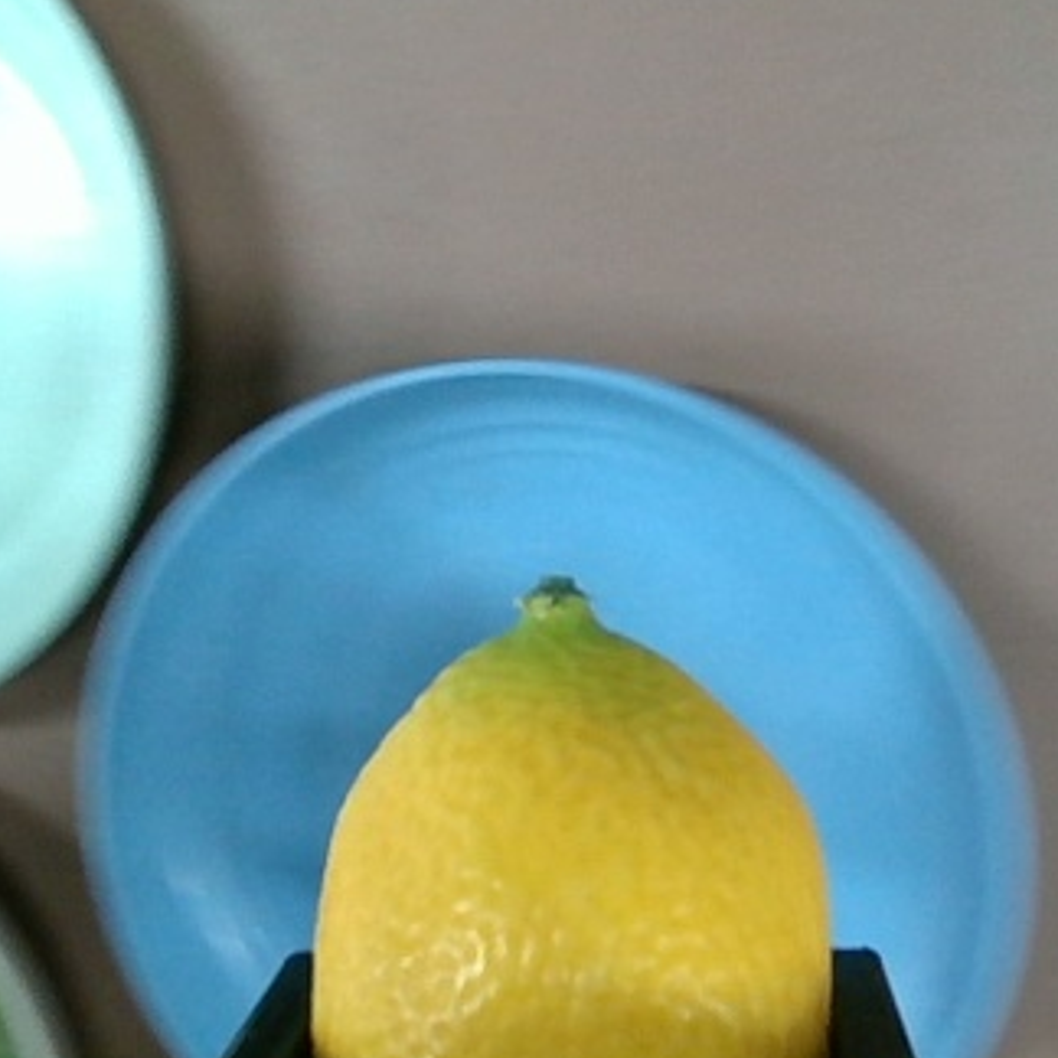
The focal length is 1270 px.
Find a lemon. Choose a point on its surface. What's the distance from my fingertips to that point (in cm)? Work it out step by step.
Where the fingertips would meet: at (584, 997), depth: about 16.4 cm
Lemon: at (576, 938), depth: about 12.3 cm
Ahead = object depth - fingertip depth = 12.3 - 16.4 = -4.1 cm
Right of the fingertips: about 0.2 cm
Down from the fingertips: about -2.1 cm
Distance = sqrt(ahead^2 + right^2 + down^2) = sqrt((-4.1)^2 + 0.2^2 + (-2.1)^2) = 4.6 cm
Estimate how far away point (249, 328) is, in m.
0.275
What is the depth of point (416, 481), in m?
0.260
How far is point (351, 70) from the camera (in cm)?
26.1
